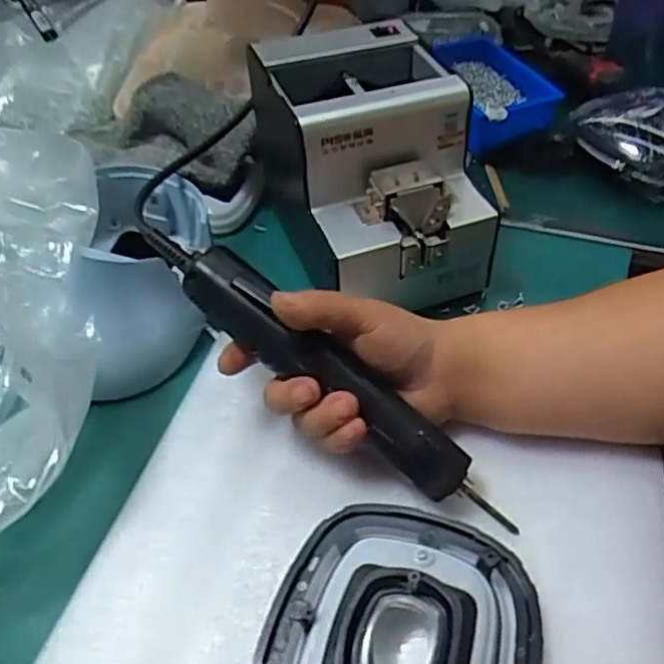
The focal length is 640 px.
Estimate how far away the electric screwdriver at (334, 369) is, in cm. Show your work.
Opposite edges: (139, 218), (519, 534)
Actual span across the line of sight ≈ 28.4 cm
Span in the image = √((519 − 139)² + (534 − 218)²) = 494 px
Distance from the camera = focal length × actual span / span in the image = 640 × 28.4 / 494 = 36.8 cm
